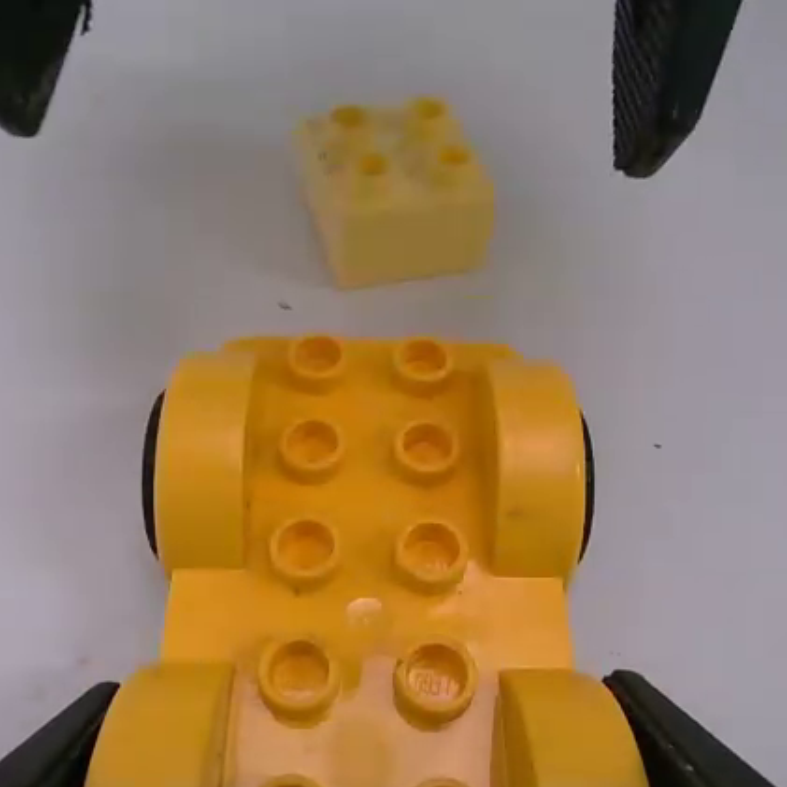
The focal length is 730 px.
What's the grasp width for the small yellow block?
3.6 centimeters.
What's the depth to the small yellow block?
13.7 centimeters.
